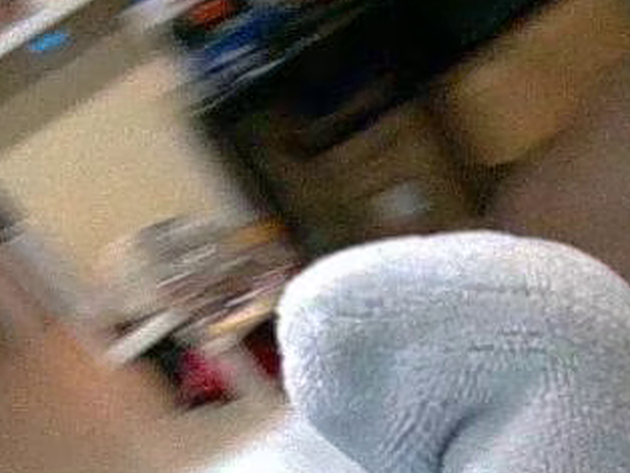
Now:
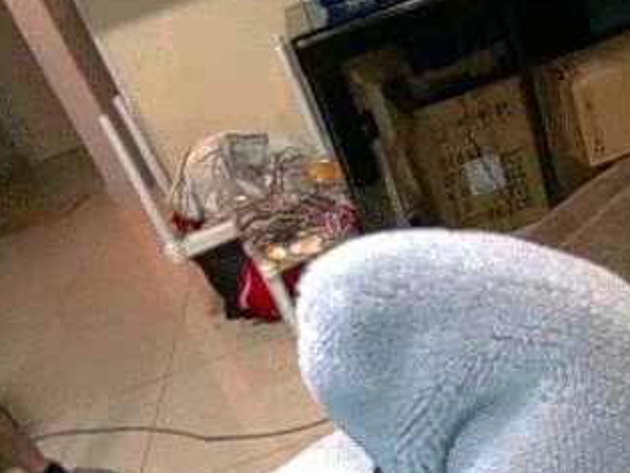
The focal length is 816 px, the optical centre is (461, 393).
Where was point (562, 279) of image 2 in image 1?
on the gripper
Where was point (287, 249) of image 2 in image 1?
[233, 318]
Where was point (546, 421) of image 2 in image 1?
moved
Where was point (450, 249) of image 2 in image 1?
on the gripper
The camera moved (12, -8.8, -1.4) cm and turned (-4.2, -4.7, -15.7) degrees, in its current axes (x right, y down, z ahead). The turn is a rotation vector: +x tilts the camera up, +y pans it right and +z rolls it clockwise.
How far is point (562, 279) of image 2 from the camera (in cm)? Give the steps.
Same point in image 1: it moves with the camera, so can't triangulate
Depth ≈ 6.5 cm
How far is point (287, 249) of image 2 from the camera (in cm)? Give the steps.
Same point in image 1: (233, 318)
Lens distortion: small
With the camera's turn undone = (233, 318) rotated by (4.2, 4.7, 15.7) degrees = (337, 210)
Parallax in x = 337 - 287 = 50 px
Pixels from centre = 337 - 461 = -124 px
Depth = (focal length * move right - pixels from centre * move ahead) / parallax = (816 * 12 - (-124) * (-1.4)) / 50 = (9792 - 173.6) / 50 = 9618.4 / 50 = 192.4 cm
